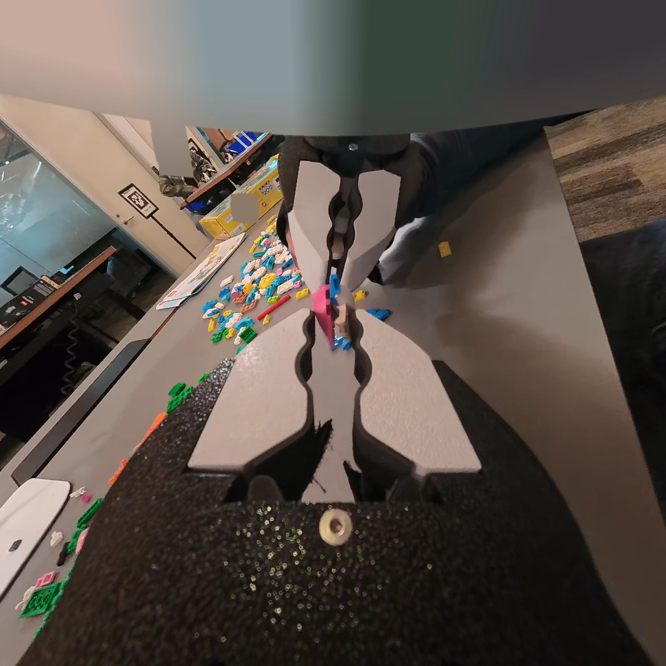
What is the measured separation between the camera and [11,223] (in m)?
2.791

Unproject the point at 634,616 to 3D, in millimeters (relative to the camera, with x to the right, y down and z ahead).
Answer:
(90, 84, 83)

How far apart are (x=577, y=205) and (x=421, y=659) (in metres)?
1.588

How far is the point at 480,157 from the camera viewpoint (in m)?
0.266

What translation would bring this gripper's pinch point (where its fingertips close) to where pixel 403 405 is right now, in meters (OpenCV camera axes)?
(0.019, 0.030, -0.065)

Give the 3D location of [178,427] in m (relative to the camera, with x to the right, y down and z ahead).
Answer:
(-0.039, 0.024, 0.071)

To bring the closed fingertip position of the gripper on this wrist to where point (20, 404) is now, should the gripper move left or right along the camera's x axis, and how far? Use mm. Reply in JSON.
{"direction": "left", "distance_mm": 1458}

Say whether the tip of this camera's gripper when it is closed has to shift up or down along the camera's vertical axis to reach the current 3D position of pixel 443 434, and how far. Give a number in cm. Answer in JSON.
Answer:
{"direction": "down", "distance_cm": 3.5}

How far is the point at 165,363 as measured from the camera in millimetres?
399

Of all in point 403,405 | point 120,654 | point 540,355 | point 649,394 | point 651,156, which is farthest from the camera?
point 651,156

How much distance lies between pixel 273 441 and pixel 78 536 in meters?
0.303

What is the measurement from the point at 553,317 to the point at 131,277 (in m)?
4.510

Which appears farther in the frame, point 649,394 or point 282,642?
point 649,394

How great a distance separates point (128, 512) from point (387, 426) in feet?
0.190

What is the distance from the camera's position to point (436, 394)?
3.21 inches

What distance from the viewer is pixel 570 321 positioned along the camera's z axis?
0.486ft

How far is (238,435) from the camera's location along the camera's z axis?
0.069 metres

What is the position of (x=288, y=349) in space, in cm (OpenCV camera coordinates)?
(-1.6, 0.6, 10.0)

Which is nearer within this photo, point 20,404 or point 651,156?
point 651,156

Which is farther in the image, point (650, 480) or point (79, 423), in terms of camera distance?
point (79, 423)

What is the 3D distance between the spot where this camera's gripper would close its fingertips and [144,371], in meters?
0.400

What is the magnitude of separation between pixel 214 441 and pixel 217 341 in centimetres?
31.0

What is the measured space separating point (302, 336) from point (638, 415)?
264 millimetres

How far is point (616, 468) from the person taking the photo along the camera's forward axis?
105mm

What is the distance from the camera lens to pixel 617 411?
0.377ft

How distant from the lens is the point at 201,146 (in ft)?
14.760

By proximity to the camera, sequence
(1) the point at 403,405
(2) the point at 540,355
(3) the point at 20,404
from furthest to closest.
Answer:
1. (3) the point at 20,404
2. (2) the point at 540,355
3. (1) the point at 403,405
